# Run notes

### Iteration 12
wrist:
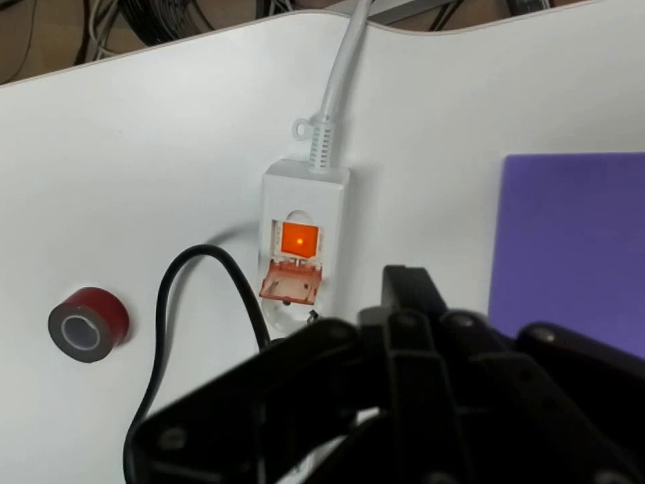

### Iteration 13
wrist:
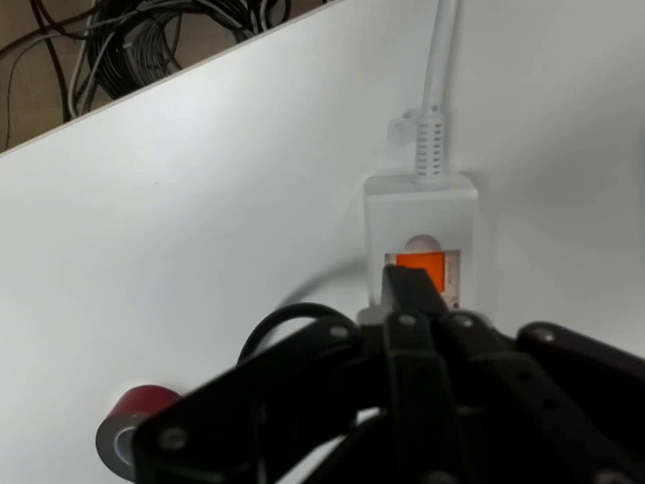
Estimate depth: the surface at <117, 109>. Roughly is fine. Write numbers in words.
Twenty-four centimetres
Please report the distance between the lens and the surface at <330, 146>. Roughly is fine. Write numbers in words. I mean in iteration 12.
Twenty-nine centimetres
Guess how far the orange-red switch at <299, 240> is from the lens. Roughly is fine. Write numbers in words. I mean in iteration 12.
Twenty-nine centimetres
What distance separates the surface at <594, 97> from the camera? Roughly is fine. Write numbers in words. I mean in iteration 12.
Twenty-eight centimetres
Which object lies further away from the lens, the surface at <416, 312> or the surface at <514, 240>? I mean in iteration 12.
The surface at <514, 240>
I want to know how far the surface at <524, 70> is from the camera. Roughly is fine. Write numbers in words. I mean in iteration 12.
Twenty-eight centimetres
